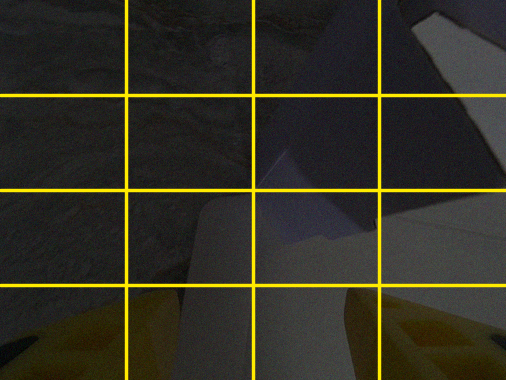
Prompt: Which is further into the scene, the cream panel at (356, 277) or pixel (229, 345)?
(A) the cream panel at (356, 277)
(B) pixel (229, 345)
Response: (A) the cream panel at (356, 277)

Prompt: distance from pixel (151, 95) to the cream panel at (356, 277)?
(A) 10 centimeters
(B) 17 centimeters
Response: (B) 17 centimeters

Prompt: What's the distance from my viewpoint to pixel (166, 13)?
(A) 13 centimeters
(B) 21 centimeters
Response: (B) 21 centimeters

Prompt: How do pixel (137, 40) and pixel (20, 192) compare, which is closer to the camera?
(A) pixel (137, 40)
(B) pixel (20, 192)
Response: (B) pixel (20, 192)

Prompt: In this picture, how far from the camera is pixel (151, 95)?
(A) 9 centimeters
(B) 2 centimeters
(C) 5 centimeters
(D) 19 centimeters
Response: (D) 19 centimeters

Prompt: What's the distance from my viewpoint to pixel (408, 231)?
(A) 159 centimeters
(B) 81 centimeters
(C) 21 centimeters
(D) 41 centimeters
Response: (C) 21 centimeters

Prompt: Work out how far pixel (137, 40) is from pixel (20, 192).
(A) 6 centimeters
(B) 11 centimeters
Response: (B) 11 centimeters

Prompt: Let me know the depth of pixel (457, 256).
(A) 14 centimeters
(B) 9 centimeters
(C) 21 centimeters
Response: (C) 21 centimeters

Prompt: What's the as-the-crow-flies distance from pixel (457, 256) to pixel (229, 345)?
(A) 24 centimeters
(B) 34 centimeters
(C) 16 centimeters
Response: (C) 16 centimeters

